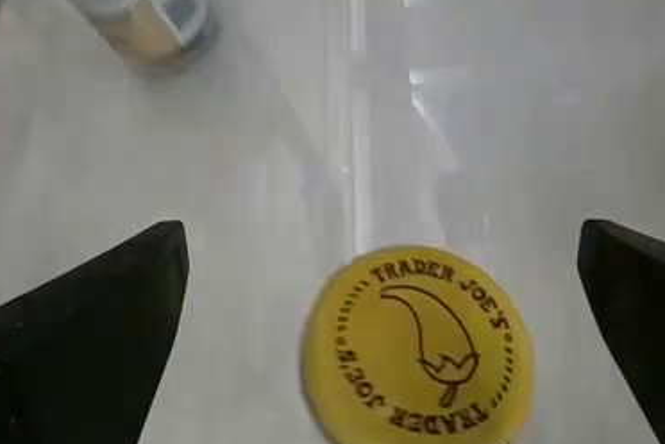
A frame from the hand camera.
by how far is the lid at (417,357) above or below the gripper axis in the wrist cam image Down 2.7 cm
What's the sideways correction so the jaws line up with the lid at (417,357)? Right 0.6 cm
